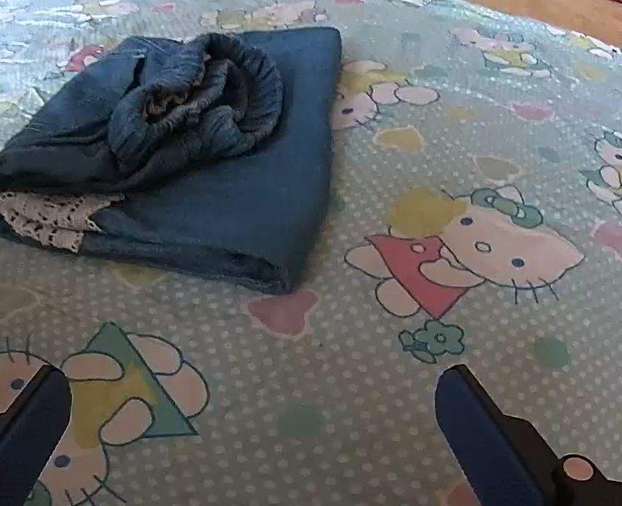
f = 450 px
Give me the range from the camera to the point at 73,273. [cm] A rough figure will do.
Answer:
21 cm.
distance from the point at 73,273 to the point at 236,100? [cm] A rough figure will do.
Answer:
14 cm.
Looking at this photo, what's the depth of the point at 598,34? [cm] A rough figure will do.
Answer:
45 cm.
